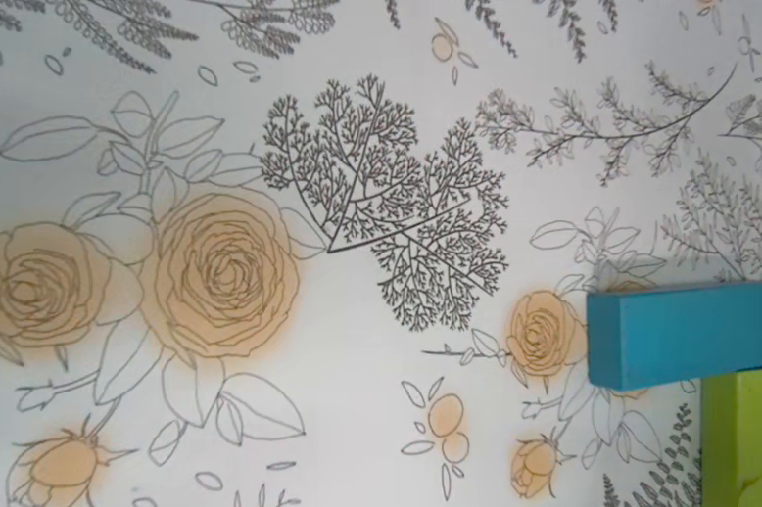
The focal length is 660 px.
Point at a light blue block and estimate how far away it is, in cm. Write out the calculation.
Pixel: (670, 335)
Opposite edges: (684, 287), (690, 378)
Span in the image = sqrt((690 - 684)^2 + (378 - 287)^2) = 91 px
Real span: about 2.9 cm
Distance = focal length * real span / span in the image = 660 * 2.9 / 91 = 21.0 cm
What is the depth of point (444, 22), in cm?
19.5
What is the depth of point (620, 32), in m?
0.229
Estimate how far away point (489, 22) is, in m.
0.203
